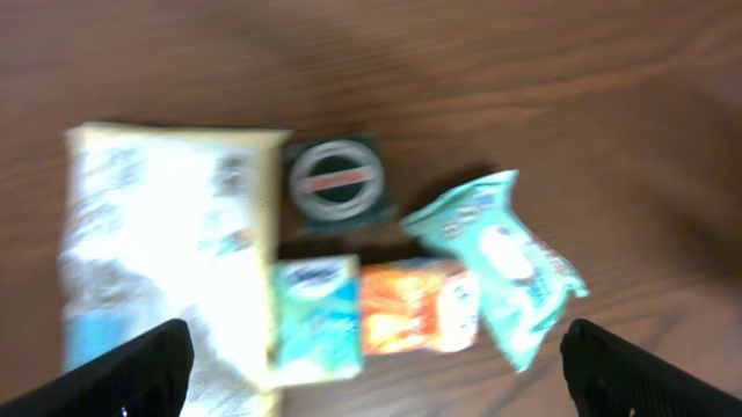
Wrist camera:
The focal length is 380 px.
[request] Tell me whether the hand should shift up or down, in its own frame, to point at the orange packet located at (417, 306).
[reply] Down
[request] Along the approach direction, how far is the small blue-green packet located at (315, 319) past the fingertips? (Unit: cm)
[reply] 10.5 centimeters
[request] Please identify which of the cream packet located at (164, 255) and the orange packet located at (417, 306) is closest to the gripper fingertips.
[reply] The orange packet
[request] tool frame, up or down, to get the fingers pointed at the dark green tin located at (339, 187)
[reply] Down
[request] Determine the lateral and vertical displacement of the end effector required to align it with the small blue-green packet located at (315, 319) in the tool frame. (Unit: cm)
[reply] 3.5 centimeters left, 8.9 centimeters down
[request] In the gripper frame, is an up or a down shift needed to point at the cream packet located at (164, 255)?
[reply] Down
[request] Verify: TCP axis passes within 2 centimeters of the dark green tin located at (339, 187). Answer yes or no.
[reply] No
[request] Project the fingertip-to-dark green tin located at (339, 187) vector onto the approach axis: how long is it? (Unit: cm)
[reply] 16.4 centimeters
